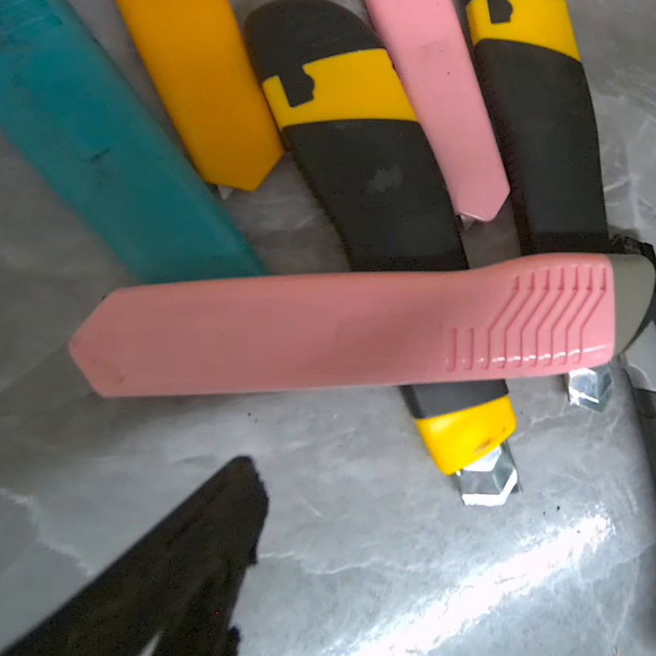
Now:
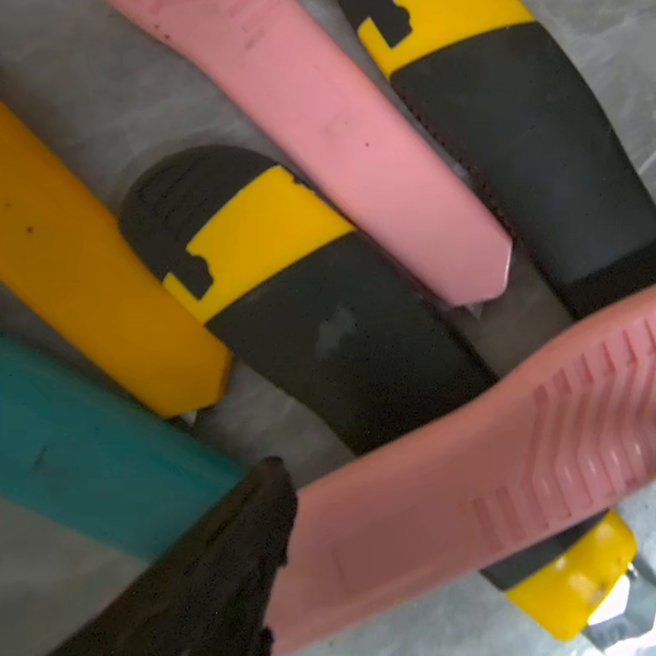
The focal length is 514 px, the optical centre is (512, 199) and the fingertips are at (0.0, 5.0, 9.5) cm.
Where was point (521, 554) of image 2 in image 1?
[455, 387]
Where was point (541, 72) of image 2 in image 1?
[577, 94]
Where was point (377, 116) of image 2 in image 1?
[462, 59]
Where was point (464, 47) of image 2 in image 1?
[536, 51]
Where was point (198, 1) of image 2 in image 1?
out of view
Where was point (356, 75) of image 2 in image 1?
[457, 25]
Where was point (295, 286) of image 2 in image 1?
[370, 135]
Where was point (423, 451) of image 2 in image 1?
[426, 283]
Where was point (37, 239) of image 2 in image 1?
out of view
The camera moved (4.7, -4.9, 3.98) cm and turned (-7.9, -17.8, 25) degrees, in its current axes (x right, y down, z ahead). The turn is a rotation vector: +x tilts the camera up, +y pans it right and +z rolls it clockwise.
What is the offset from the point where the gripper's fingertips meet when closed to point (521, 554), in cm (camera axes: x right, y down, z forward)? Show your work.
In image 1: (455, 387)
Lens distortion: small
Corrected for the turn = (455, 387) rotated by (7.9, 17.8, -25) degrees = (681, 289)
Shift in y = 289 − 554 = -265 px
Pixels from centre = 289 − 199 = 90 px
Depth = (focal length × move down − pixels from centre × move ahead) ÷ shift = (514 × (-4.9) − 90 × 3.98) ÷ (-265) = (-2518.6 − 358.2) ÷ (-265) = -2876.8 ÷ (-265) = 10.9 cm
Right of the camera ≈ 0.2 cm
Down from the camera ≈ 7.1 cm
Offset = (right, down, depth) − fingertips = (0.2, 7.1, 10.9) − (0.0, 5.0, 9.5) = (0.2, 2.1, 1.4) cm
Between the fingers? no
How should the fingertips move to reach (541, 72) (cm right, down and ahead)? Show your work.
In image 1: (577, 94)
Lens distortion: small
Corrected for the turn = (577, 94) rotated by (7.9, 17.8, -25) degrees = (677, -50)
Shift in x = 677 − 541 = 136 px
Pixels from centre = 677 − 512 = 165 px
Depth = (focal length × move right − pixels from centre × move ahead) ÷ shift = (514 × 4.7 − 165 × 3.98) ÷ 136 = (2415.8 − 656.7) ÷ 136 = 1759.1 ÷ 136 = 12.9 cm
Right of the camera ≈ 0.7 cm
Down from the camera ≈ -3.0 cm
Offset = (right, down, depth) − fingertips = (0.7, -3.0, 12.9) − (0.0, 5.0, 9.5) = (0.7, -8.0, 3.4) cm
Between the fingers? no
